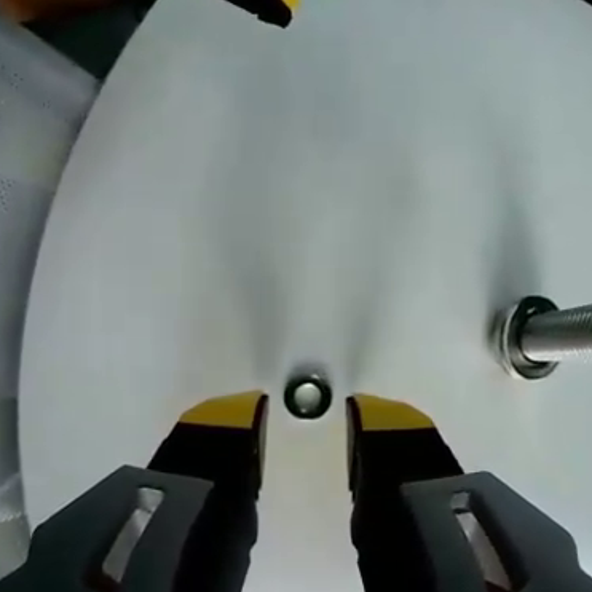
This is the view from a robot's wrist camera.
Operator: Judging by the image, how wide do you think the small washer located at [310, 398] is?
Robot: That'd be about 1.8 centimeters.
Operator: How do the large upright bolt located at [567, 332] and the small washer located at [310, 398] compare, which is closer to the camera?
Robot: The large upright bolt is closer to the camera.
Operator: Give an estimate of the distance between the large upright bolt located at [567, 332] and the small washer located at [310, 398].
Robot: About 9.9 centimeters.
